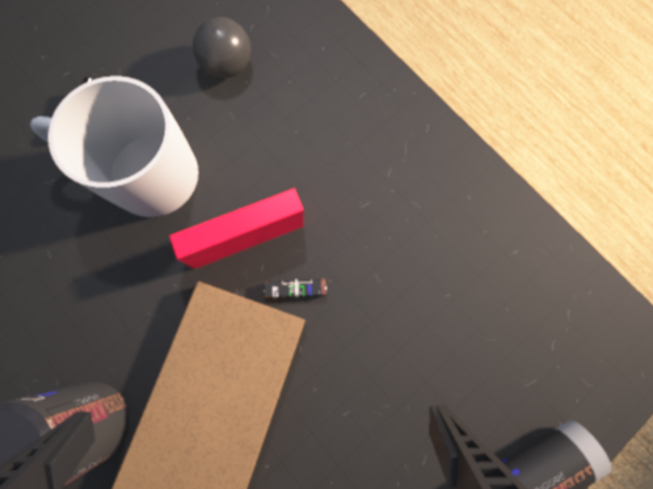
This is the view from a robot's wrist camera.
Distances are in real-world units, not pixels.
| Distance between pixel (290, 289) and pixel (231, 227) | 8.2 cm |
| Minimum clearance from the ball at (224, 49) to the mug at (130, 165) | 6.7 cm |
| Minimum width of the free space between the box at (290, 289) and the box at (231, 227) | 3.6 cm |
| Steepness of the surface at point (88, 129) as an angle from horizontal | 89 degrees |
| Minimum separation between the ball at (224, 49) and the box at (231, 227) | 14.4 cm |
